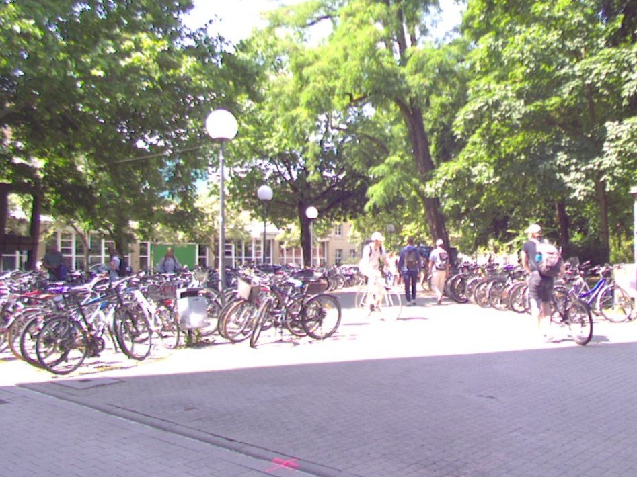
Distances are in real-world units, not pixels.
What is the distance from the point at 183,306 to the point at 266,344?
3215 millimetres

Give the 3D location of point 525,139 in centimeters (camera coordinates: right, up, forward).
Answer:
(585, 274, 1851)

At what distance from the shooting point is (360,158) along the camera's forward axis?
1459 inches

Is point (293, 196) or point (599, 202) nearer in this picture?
point (599, 202)

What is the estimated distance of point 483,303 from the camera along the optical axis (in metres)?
16.5

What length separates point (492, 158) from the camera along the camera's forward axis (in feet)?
56.8

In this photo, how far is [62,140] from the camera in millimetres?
25495

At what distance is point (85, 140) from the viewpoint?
80.9 ft

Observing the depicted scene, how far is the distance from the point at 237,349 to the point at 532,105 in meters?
8.87

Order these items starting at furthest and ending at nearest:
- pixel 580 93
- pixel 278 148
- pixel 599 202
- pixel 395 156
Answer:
pixel 278 148
pixel 395 156
pixel 599 202
pixel 580 93

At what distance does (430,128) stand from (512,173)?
1660 centimetres

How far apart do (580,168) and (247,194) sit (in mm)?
30017

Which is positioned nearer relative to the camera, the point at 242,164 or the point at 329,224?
the point at 242,164

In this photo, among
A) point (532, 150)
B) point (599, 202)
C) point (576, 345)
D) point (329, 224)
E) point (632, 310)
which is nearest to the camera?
point (576, 345)

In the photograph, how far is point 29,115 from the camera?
76.2 ft

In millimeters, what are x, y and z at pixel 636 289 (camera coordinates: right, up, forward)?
(6542, -1030, 13162)

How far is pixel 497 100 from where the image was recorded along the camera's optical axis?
14502 millimetres

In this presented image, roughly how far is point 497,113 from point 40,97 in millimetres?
12619

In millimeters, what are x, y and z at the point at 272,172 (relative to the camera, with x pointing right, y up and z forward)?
(-2807, 4003, 43007)

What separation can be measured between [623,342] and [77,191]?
21.5 metres

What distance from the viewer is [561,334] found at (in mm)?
9572

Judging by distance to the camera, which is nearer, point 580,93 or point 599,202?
point 580,93

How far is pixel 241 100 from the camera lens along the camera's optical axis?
1886cm
